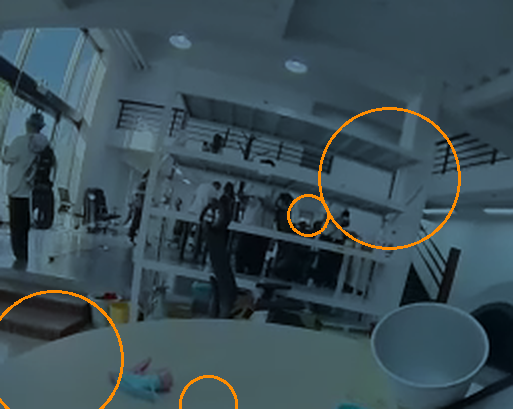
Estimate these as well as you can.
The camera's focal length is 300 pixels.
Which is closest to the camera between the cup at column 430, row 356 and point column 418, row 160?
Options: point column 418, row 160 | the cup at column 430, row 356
the cup at column 430, row 356
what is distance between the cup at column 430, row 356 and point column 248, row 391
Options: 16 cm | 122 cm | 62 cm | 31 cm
31 cm
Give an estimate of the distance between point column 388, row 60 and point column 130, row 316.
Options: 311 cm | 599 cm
311 cm
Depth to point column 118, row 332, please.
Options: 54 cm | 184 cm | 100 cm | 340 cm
54 cm
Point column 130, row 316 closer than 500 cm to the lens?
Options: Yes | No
Yes
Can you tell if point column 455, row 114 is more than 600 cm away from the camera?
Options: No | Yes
No
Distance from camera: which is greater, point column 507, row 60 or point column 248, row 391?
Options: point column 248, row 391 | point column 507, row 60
point column 507, row 60
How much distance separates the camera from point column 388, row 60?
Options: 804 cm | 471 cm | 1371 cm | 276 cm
276 cm
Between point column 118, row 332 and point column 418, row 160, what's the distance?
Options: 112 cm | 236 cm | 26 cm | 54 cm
236 cm
